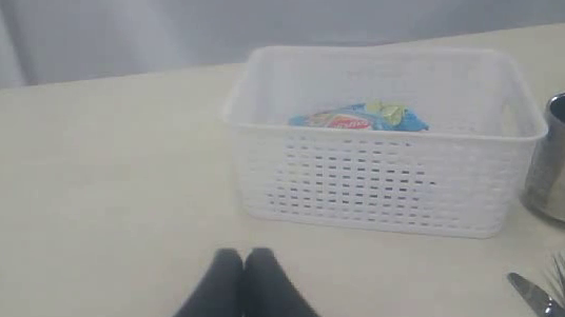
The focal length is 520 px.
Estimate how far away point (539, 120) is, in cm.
33.0
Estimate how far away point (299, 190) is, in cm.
38.4
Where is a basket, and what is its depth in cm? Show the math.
Position in the image: (446, 180)
Endpoints: (231, 133), (533, 145)
Size in the image = sqrt((533 - 231)^2 + (145 - 133)^2) = 302 px
True size ≈ 19.1 cm
Depth = focal length * true size / size in the image = 520 * 19.1 / 302 = 32.9 cm
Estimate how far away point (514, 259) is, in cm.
36.1
